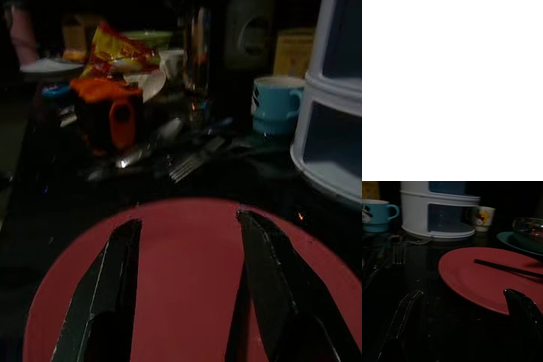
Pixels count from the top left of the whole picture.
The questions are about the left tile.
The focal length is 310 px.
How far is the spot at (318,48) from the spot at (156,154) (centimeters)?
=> 22.7 centimeters
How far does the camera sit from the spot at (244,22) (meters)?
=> 0.519 meters
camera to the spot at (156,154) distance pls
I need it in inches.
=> 16.4 inches
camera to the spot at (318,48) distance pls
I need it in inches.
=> 12.7 inches
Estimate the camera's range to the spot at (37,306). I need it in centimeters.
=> 19.2 centimeters
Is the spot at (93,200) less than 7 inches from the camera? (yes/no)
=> no
